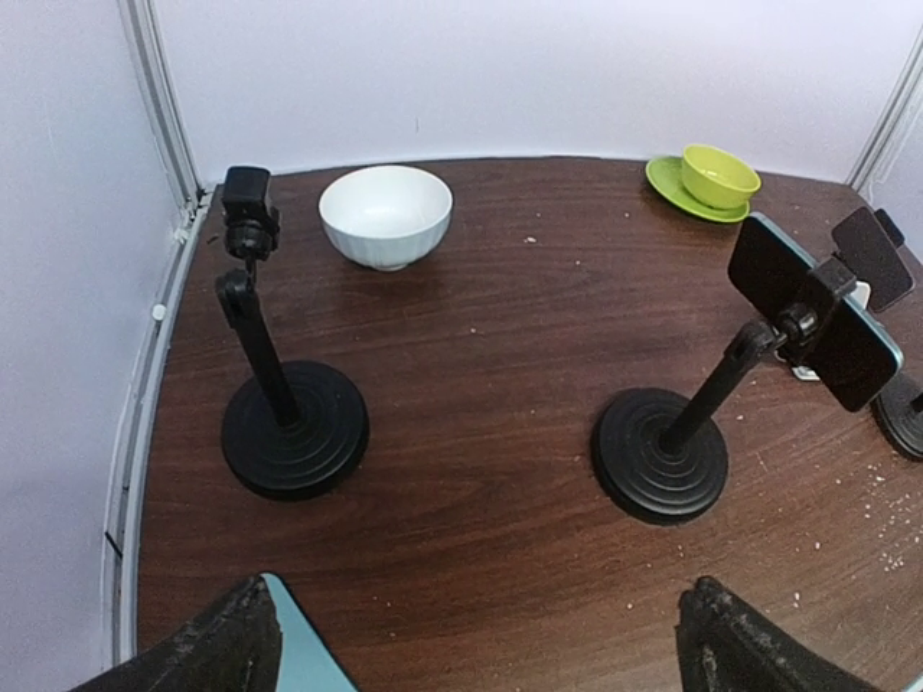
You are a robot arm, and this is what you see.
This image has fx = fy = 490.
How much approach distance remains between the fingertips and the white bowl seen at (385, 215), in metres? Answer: About 0.411 metres
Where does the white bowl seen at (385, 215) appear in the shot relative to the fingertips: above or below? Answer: Above
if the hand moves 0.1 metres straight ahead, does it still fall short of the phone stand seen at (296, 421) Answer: Yes
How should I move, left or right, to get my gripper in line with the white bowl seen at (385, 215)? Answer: Left
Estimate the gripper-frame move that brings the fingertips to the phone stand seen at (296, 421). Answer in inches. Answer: 5.1 inches to the left, then 3.4 inches down, then 8.5 inches forward
